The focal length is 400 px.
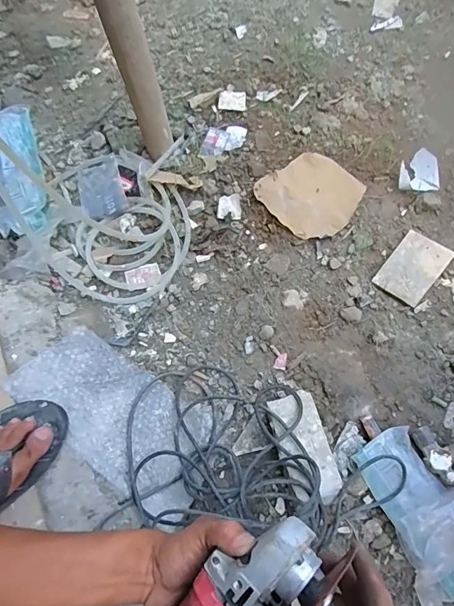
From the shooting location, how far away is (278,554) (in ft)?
0.909

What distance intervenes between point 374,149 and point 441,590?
853 mm

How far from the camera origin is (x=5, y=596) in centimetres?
31.2

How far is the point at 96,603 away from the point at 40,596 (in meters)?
0.046

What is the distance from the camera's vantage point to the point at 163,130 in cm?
88.5

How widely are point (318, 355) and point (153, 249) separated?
38.7cm

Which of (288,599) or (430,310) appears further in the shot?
(430,310)

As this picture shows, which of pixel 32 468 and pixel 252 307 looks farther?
pixel 252 307

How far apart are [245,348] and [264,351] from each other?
34mm

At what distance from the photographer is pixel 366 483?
58.4 centimetres

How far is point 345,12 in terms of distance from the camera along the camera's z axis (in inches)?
45.77

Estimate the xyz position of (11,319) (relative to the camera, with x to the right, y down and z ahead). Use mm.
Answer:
(-359, 30, 691)

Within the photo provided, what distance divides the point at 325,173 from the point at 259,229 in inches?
7.57

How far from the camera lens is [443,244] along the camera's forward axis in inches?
31.72

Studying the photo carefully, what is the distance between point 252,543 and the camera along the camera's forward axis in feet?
0.971

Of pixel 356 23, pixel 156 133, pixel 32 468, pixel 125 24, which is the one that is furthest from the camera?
pixel 356 23

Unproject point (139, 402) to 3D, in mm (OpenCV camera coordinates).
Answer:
(-142, 165, 654)

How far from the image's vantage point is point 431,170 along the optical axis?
865 millimetres

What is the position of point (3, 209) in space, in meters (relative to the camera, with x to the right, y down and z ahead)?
(-0.485, -0.199, 0.922)

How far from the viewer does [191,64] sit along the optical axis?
1.091 metres

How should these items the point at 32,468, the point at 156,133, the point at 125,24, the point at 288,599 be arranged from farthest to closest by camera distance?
the point at 156,133, the point at 125,24, the point at 32,468, the point at 288,599

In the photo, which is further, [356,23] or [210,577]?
[356,23]

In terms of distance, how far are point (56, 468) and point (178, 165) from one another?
2.149 ft
